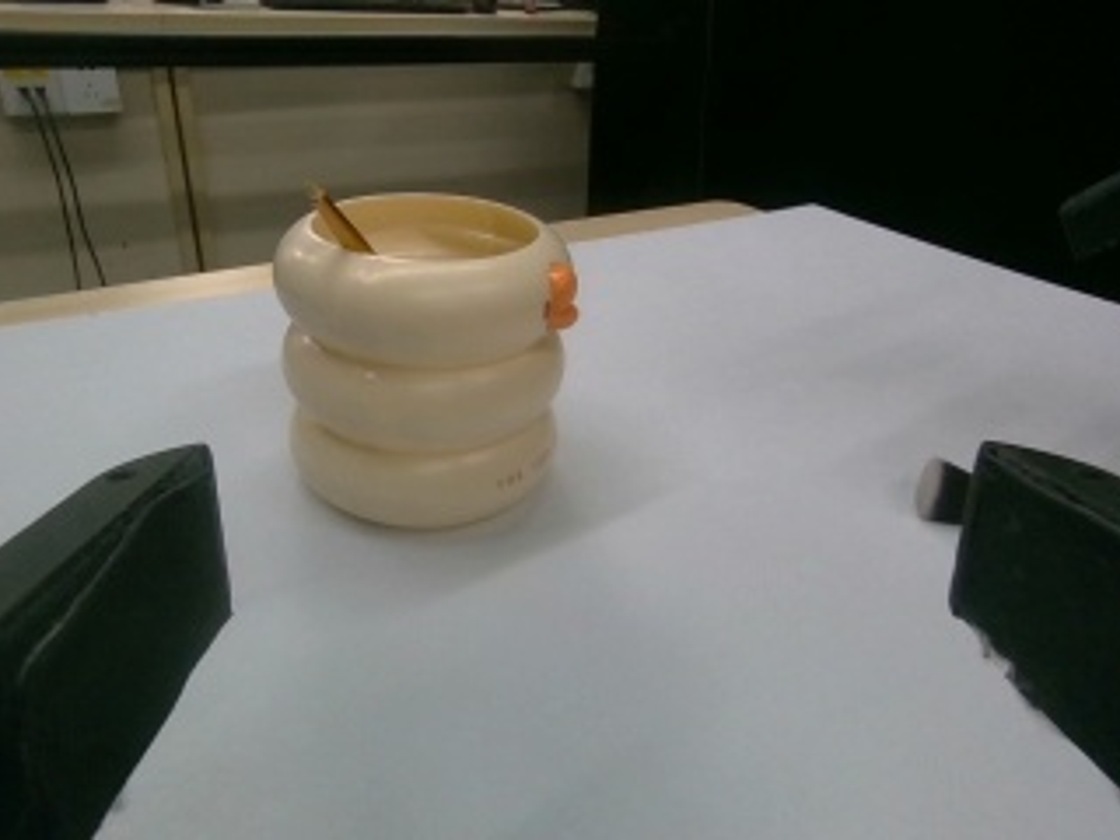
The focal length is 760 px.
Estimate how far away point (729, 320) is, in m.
0.458
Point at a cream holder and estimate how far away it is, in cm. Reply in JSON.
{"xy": [421, 341], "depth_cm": 23.0}
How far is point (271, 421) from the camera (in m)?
0.332
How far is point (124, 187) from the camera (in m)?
1.358
